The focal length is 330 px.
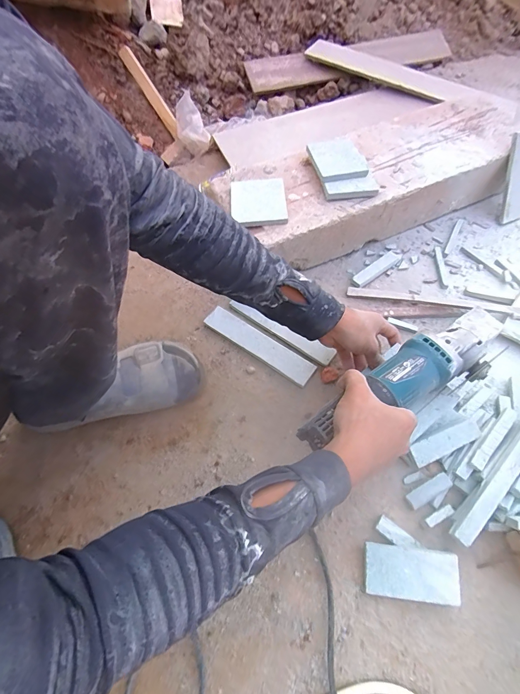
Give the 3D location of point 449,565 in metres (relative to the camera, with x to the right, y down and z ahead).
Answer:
(0.214, 0.247, 0.376)

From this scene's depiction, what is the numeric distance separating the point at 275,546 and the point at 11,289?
0.236 m

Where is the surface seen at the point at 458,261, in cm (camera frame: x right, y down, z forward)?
(36.9, -15.9, 61.7)

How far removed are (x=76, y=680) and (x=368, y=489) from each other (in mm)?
364

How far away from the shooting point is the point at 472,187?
0.648 metres

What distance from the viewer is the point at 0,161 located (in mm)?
129

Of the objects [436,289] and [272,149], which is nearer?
[436,289]

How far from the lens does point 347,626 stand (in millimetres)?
371

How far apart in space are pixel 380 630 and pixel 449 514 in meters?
0.153

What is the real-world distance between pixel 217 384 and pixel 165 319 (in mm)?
161

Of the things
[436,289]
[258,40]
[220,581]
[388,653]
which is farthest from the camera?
[258,40]

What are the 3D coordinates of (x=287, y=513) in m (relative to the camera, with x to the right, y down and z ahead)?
(0.021, 0.122, 0.245)

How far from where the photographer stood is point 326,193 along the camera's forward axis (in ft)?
1.842

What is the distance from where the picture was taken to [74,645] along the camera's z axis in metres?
0.171

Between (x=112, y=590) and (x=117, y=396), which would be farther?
(x=117, y=396)

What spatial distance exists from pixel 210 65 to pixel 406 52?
582mm

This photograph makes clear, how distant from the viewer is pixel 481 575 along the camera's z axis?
39.1 centimetres

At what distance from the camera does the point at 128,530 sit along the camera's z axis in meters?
0.234

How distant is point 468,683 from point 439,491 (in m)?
0.184

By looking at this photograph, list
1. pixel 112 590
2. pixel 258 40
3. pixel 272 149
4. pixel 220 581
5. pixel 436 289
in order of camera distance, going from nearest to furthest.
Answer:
pixel 112 590 → pixel 220 581 → pixel 436 289 → pixel 272 149 → pixel 258 40

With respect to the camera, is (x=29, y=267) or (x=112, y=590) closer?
(x=29, y=267)

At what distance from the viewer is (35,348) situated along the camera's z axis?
0.746ft

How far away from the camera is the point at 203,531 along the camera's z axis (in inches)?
8.95
